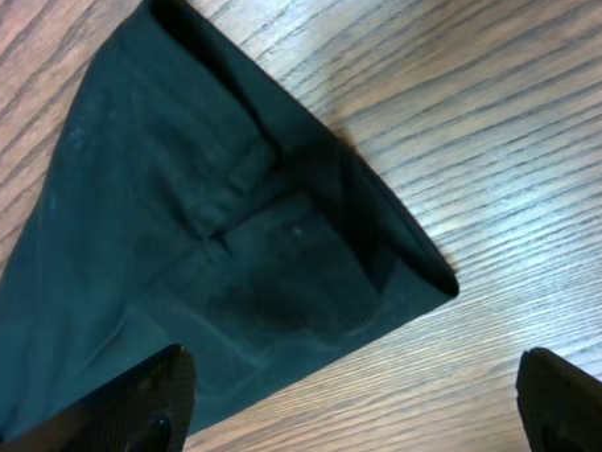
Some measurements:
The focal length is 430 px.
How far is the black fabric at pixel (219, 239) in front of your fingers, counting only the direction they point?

Approximately 2.9 in.

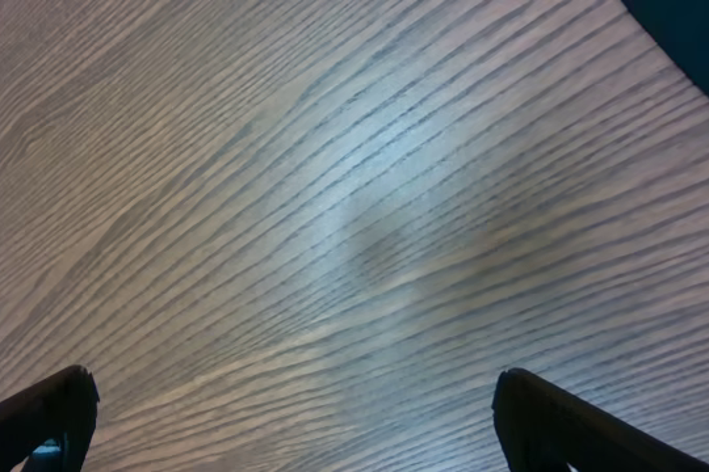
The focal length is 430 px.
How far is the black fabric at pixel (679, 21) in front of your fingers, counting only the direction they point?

Approximately 5.2 in.

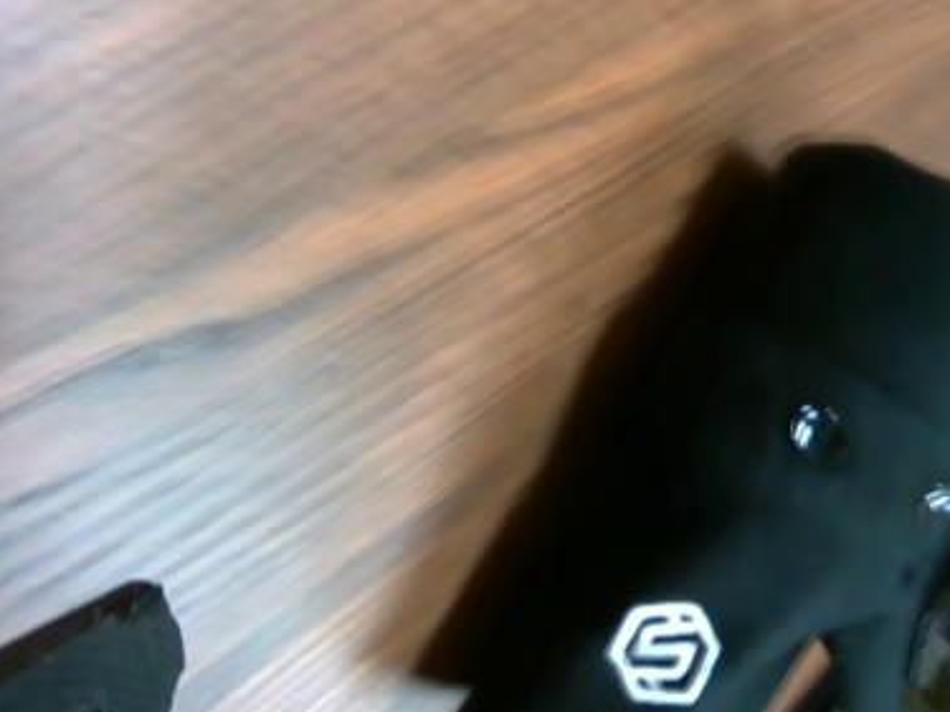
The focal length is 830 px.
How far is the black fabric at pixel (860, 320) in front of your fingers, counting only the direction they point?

Approximately 3.6 in.

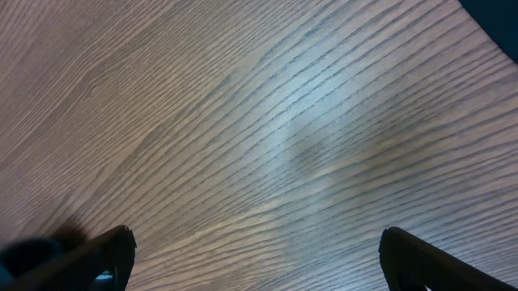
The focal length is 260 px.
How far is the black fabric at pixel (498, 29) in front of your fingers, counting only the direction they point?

Approximately 5.0 in.

